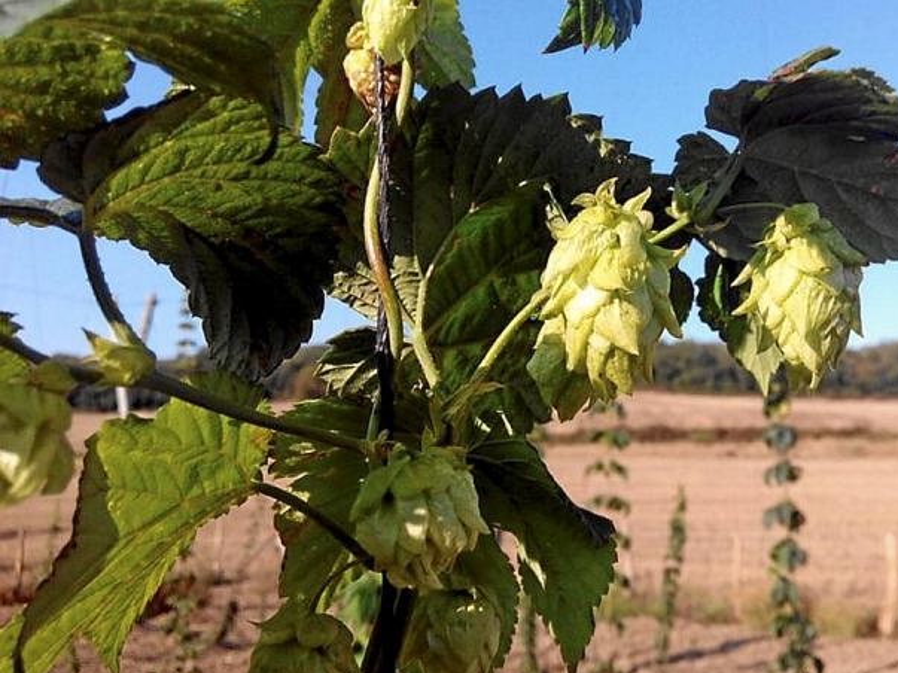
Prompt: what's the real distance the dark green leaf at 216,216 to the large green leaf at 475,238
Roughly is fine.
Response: 6 centimeters

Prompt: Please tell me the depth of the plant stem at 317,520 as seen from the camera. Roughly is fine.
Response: 35 centimeters

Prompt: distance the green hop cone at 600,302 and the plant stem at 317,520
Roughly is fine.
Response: 8 centimeters

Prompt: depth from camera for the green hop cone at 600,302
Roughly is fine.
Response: 31 centimeters

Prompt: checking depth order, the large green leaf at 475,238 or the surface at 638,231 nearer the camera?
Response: the surface at 638,231

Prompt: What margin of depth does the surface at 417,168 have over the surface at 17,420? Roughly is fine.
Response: 10 centimeters

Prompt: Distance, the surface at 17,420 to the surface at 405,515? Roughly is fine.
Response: 7 centimeters

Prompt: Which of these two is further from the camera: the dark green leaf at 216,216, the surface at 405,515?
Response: the dark green leaf at 216,216

